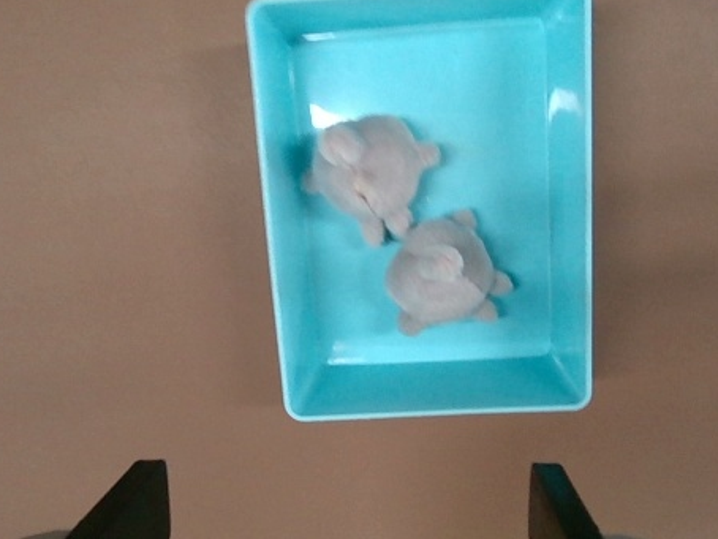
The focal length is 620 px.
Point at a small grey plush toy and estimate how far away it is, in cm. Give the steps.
Location: (443, 277)
Opposite edges: (388, 291), (491, 261)
Apparent span = √((491 − 388)² + (291 − 261)²) = 107 px
Real span ≈ 8.9 cm
Depth = focal length × real span ÷ apparent span = 620 × 8.9 ÷ 107 = 51.6 cm
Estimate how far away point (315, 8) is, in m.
0.456
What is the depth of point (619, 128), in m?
0.535
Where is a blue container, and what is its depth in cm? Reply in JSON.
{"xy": [479, 62], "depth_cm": 53.0}
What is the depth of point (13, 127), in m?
0.556
